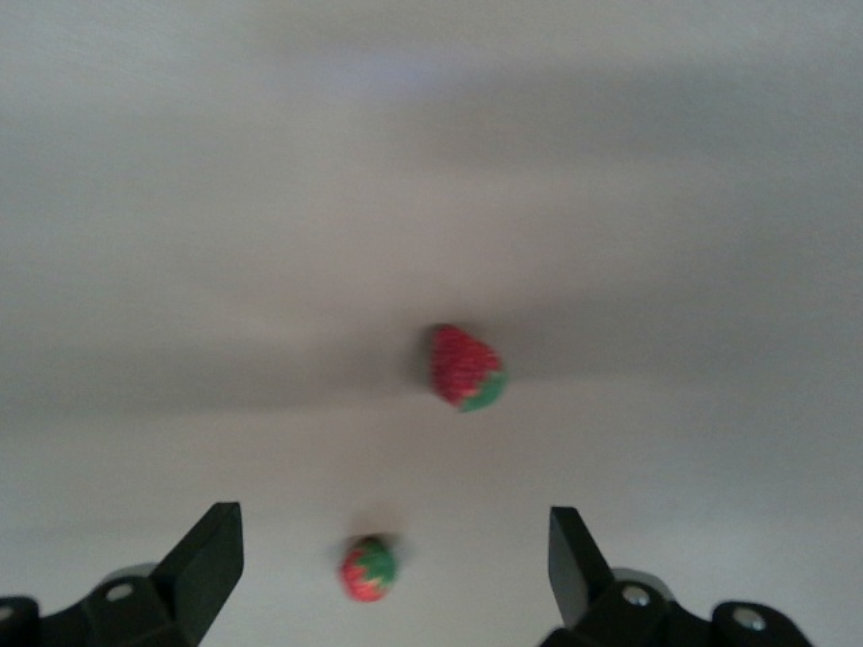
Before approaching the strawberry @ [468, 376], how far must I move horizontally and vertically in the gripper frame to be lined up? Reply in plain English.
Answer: It's 2.6 cm to the right and 3.0 cm up.
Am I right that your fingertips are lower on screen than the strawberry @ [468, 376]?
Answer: Yes.
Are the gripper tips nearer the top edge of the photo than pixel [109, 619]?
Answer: Yes.
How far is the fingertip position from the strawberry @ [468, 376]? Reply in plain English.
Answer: Around 7.9 cm to the strawberry @ [468, 376].
